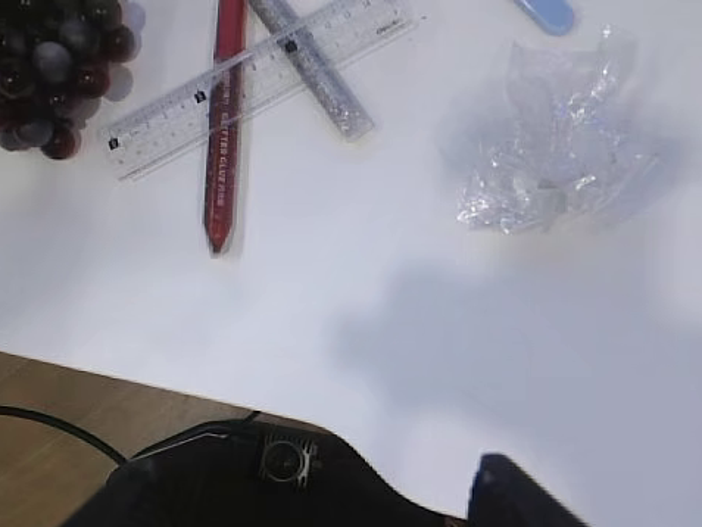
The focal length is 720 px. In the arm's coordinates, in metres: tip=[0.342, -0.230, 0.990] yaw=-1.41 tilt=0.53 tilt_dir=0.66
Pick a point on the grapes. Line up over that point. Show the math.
Grapes: pixel (21, 75)
Spot straight below the gripper: (425, 395)
Error right in the image ≈ -0.183 m
Error up in the image ≈ 0.148 m
Image right, in the arm's axes = (cos(yaw), sin(yaw)) = (cos(-1.41), sin(-1.41)) = (0.160, -0.987)
Image up, in the arm's axes = (-sin(yaw), cos(yaw)) = (0.987, 0.160)
Move = error right × image right + error up × image up = -0.183 × (0.160, -0.987) + 0.148 × (0.987, 0.160) = (0.117, 0.204) m
New position = tip + move = (0.342, -0.230) + (0.117, 0.204) = (0.459, -0.026) m
Distance to move = √(0.117² + 0.204²) = 0.235 m
Already lined up (within 0.02 m)? 0.235 ≥ 0.02, so no
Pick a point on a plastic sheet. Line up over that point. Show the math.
Plastic sheet: pixel (557, 140)
Spot straight below the gripper: (425, 395)
Error right in the image ≈ 0.054 m
Error up in the image ≈ 0.104 m
Image right, in the arm's axes = (cos(yaw), sin(yaw)) = (cos(-1.41), sin(-1.41)) = (0.160, -0.987)
Image up, in the arm's axes = (-sin(yaw), cos(yaw)) = (0.987, 0.160)
Move = error right × image right + error up × image up = 0.054 × (0.160, -0.987) + 0.104 × (0.987, 0.160) = (0.111, -0.037) m
New position = tip + move = (0.342, -0.230) + (0.111, -0.037) = (0.453, -0.267) m
Distance to move = √(0.111² + (-0.037)²) = 0.117 m
Already lined up (within 0.02 m)? 0.117 ≥ 0.02, so no
